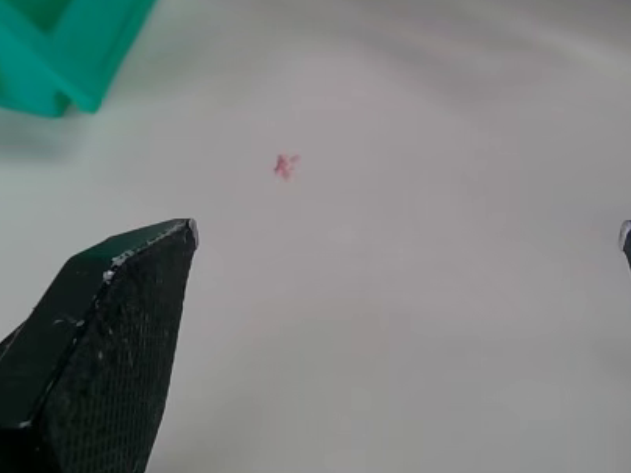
Looking at the spot at (86, 142) and the spot at (92, 325), the camera sits closer to the spot at (92, 325).
Measured from the camera, the spot at (564, 41) is 12.6 inches away.
In this photo, of the spot at (96, 0) and the spot at (175, 227), the one closer to the camera is the spot at (175, 227).
Relative to the camera, the spot at (8, 100) sits at a depth of 9.9 inches.
The spot at (92, 325) and the spot at (564, 41) sit about 12.6 inches from each other.
The spot at (469, 49) has a depth from the camera of 12.1 inches.
